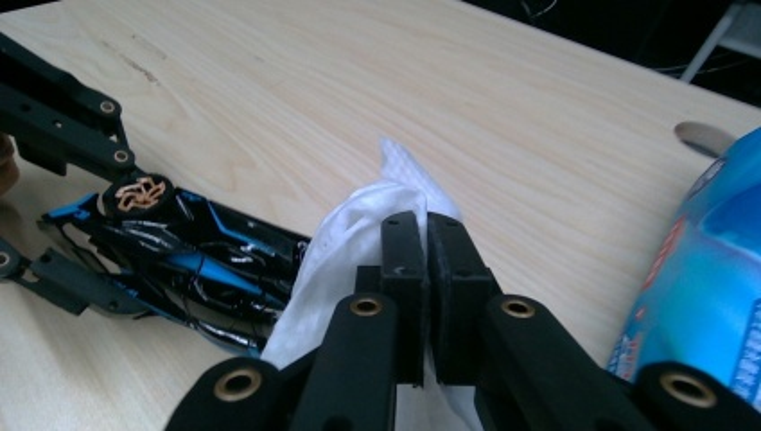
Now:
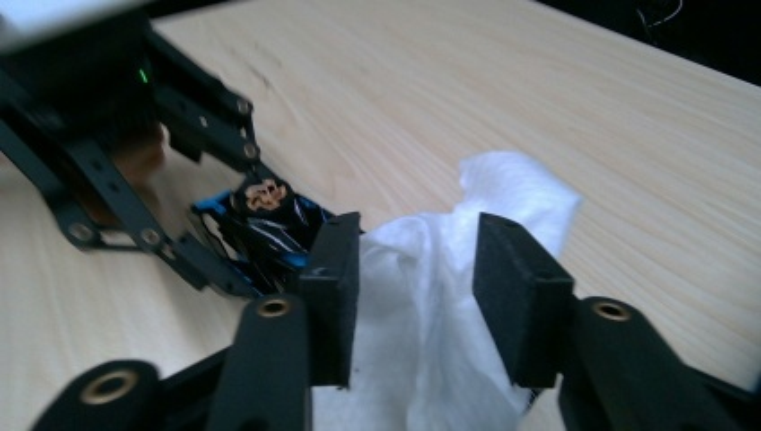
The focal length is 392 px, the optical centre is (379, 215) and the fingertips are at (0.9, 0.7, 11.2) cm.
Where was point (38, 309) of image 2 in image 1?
out of view
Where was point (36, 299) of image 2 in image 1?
out of view
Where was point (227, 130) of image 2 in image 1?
[90, 133]
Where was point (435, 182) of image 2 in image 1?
[341, 165]
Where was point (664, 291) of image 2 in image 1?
[558, 242]
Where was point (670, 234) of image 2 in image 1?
[559, 190]
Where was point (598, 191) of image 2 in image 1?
[495, 158]
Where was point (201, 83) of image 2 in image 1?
[50, 80]
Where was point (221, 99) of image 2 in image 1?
[76, 98]
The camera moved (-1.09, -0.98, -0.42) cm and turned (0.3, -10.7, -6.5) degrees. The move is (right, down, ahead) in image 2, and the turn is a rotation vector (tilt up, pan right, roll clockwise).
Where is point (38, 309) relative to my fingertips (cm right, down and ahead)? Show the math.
Match in image 1: out of view, so can't triangulate
Depth by eye ≈ 19.7 cm
Right of the camera ≈ -17.4 cm
Down from the camera ≈ 4.8 cm
Offset = (right, down, depth) - fingertips = (-17.4, 4.8, 19.7) - (0.9, 0.7, 11.2) = (-18.3, 4.1, 8.5) cm
Between the fingers? no
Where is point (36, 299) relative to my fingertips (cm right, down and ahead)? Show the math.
Match in image 1: out of view, so can't triangulate
Depth by eye ≈ 20.2 cm
Right of the camera ≈ -17.9 cm
Down from the camera ≈ 4.4 cm
Offset = (right, down, depth) - fingertips = (-17.9, 4.4, 20.2) - (0.9, 0.7, 11.2) = (-18.8, 3.7, 9.0) cm
Between the fingers? no
